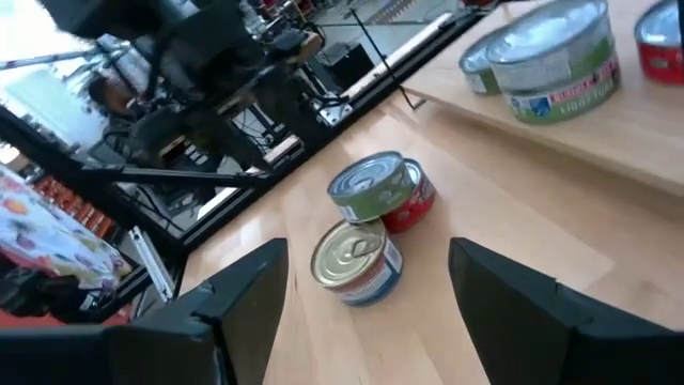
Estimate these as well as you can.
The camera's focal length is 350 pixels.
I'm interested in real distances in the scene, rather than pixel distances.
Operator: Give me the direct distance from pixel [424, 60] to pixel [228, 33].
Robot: About 47.7 cm.
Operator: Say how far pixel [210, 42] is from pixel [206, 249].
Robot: About 47.1 cm.
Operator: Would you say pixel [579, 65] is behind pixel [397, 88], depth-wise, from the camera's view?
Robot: No.
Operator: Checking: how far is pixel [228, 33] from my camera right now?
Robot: About 28.2 cm.
